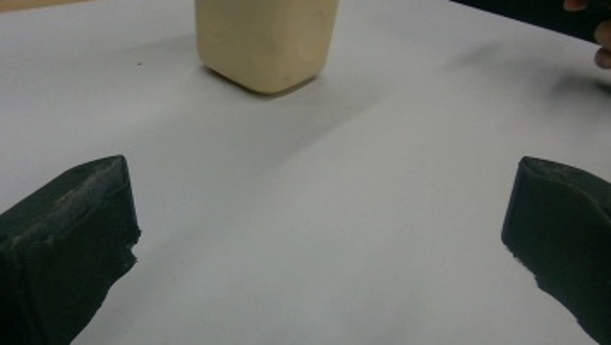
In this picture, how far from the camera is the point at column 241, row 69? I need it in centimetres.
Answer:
Estimated at 25.4 centimetres.
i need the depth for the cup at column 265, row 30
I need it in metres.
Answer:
The cup at column 265, row 30 sits about 0.231 metres away.
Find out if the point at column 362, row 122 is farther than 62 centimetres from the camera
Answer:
Nope
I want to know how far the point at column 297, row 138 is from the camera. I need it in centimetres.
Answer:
23.2 centimetres or so.
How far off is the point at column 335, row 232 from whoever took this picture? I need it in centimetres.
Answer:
The camera is 17.5 centimetres from the point at column 335, row 232.
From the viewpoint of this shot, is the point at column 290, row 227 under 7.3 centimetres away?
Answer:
Nope
